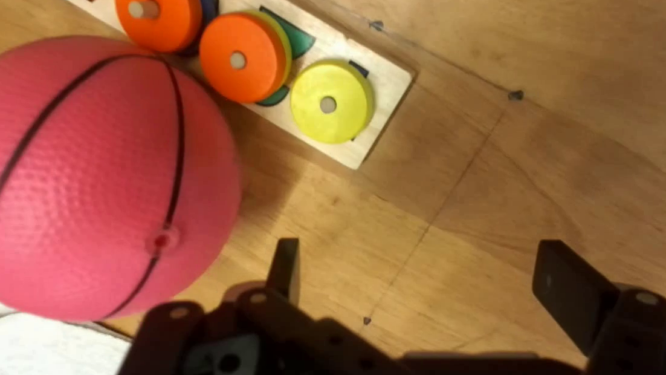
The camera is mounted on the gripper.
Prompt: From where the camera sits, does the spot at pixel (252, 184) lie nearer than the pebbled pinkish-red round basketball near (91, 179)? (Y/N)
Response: N.

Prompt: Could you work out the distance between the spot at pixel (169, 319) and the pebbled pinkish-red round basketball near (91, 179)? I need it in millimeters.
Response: ~63 mm.

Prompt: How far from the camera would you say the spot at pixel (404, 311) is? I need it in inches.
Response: ~10.2 in.

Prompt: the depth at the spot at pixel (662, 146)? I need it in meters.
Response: ~0.187 m.

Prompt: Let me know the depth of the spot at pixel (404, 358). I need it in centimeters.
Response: ~9.7 cm.

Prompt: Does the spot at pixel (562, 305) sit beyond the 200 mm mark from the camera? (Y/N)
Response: N.

